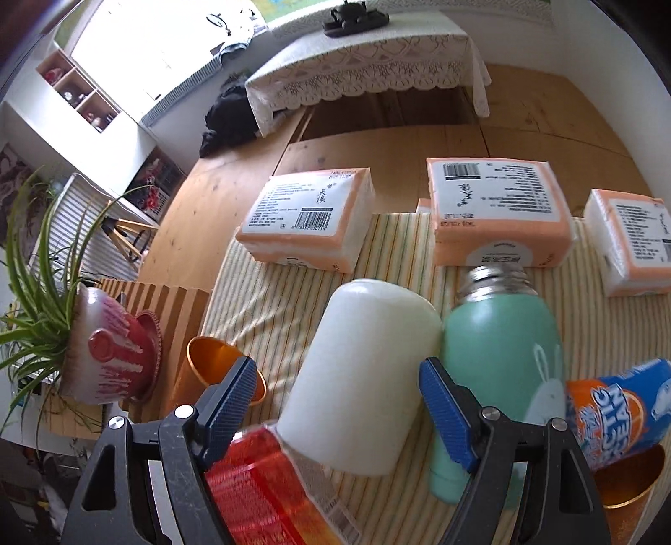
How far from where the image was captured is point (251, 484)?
4.13 inches

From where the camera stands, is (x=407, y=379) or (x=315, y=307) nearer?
(x=407, y=379)

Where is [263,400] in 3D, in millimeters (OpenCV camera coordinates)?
(-62, 94, 199)

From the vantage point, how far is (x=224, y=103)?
2.791 feet

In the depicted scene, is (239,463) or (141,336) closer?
(239,463)

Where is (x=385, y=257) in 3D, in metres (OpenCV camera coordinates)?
(0.040, -0.027, 0.210)

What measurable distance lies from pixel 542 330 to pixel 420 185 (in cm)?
58.2

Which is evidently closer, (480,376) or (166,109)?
(480,376)

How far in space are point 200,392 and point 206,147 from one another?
1.409 m

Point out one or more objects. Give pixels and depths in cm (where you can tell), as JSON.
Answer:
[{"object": "white cup", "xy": [361, 373], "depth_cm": 11.6}, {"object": "flower pot", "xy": [109, 365]}, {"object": "green bottle", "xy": [499, 356], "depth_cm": 9.4}, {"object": "red snack bag", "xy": [269, 491], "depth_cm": 10.6}]

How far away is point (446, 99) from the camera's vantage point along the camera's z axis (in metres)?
0.770

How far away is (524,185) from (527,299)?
10.3 centimetres

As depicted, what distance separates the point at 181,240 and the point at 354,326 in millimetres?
1013

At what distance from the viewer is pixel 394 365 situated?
117mm

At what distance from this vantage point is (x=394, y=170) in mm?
638

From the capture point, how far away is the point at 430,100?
0.810m

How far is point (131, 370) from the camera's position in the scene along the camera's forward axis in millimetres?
239

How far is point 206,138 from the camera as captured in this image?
1.090 meters
